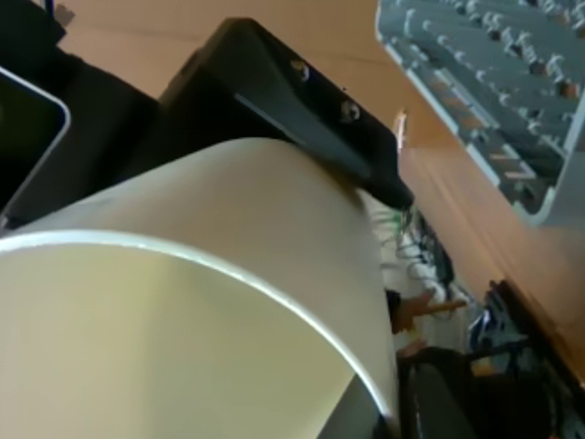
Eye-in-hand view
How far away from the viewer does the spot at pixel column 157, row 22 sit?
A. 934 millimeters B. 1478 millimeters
A. 934 millimeters
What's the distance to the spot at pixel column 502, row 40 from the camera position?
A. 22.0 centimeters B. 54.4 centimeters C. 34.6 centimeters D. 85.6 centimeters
B. 54.4 centimeters
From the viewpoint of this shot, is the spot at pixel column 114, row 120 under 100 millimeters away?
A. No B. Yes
A. No
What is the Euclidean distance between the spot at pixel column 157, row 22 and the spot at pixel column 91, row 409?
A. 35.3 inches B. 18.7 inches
A. 35.3 inches
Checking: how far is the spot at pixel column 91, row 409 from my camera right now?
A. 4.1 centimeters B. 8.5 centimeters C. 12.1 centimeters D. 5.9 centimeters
C. 12.1 centimeters
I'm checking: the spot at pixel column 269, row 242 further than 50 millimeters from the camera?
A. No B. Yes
B. Yes
